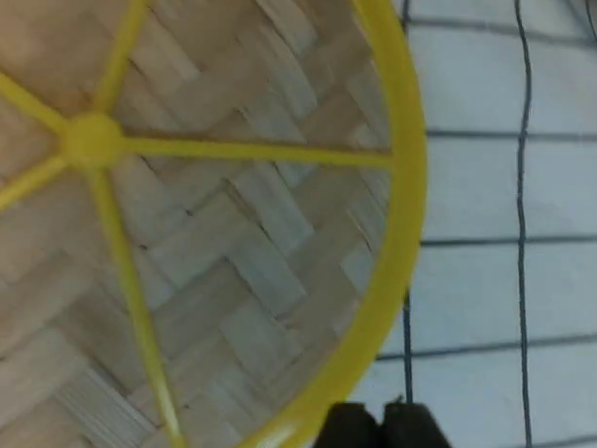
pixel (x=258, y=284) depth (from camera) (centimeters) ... 24.7
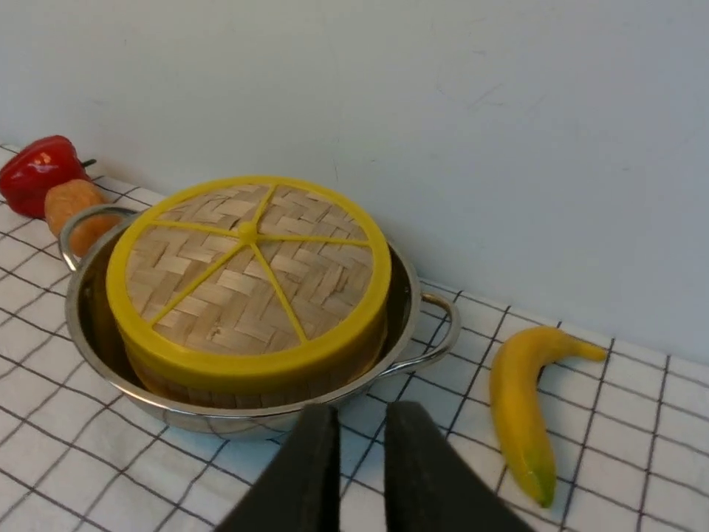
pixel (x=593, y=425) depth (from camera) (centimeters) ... 54.1
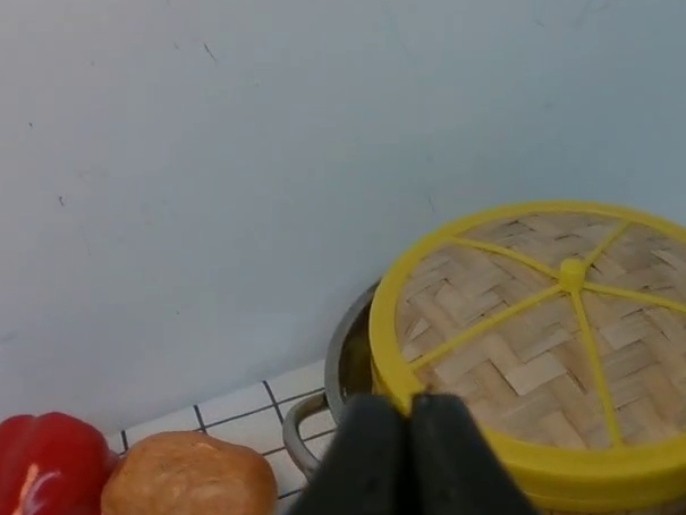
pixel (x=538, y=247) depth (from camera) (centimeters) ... 55.8
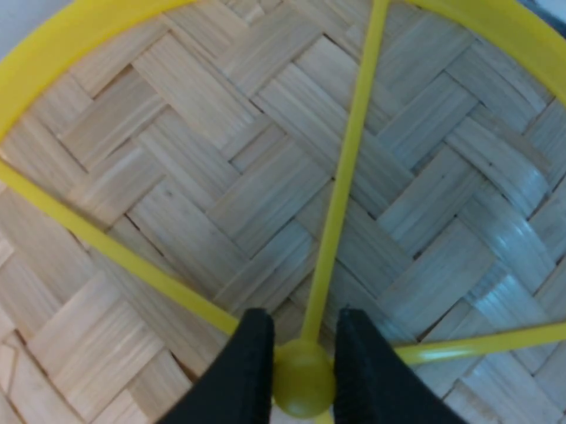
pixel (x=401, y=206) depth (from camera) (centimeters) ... 12.1
